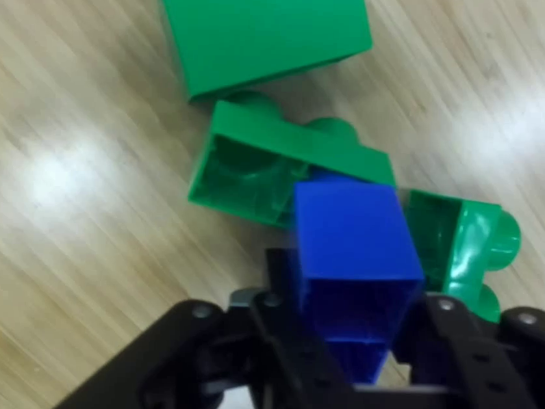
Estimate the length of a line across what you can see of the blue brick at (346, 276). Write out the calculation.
True span ~ 3.2 cm
Edges: (299, 279), (422, 272)
Apparent span = sqrt((422 - 299)**2 + (279 - 272)**2) = 123 px
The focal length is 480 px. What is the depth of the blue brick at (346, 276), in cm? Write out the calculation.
Depth = focal length * true span / apparent span = 480 * 3.2 / 123 = 12.5 cm
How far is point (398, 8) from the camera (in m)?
0.186
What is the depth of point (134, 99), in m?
0.176
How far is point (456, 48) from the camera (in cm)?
19.3
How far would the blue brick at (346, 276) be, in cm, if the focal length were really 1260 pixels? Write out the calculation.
Depth = focal length * true span / apparent span = 1260 * 3.2 / 123 = 32.8 cm
